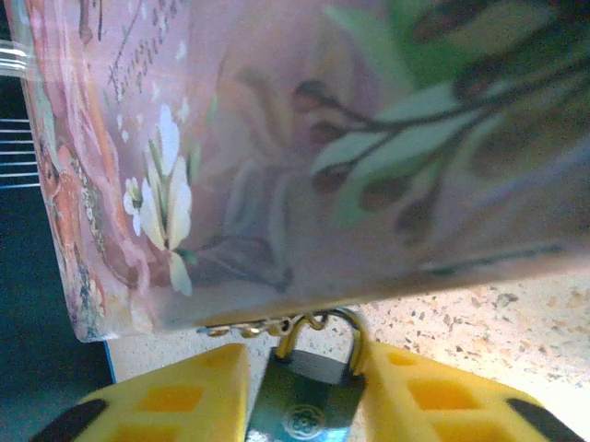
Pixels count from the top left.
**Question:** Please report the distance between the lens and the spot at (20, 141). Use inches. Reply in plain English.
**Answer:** Somewhere near 22.9 inches.

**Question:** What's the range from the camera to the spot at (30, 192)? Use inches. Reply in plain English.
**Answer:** About 22.6 inches from the camera.

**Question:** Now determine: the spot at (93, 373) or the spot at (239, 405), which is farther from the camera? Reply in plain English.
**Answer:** My answer is the spot at (93, 373).

